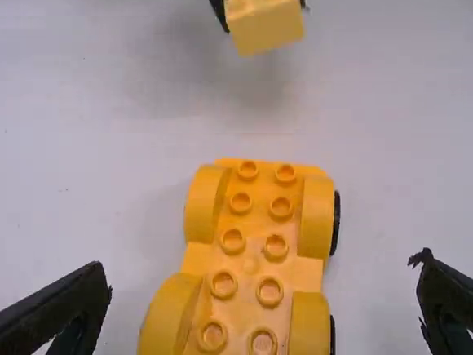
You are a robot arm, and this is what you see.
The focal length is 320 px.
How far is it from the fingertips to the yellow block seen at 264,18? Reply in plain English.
The distance from the fingertips to the yellow block seen at 264,18 is 106 mm.
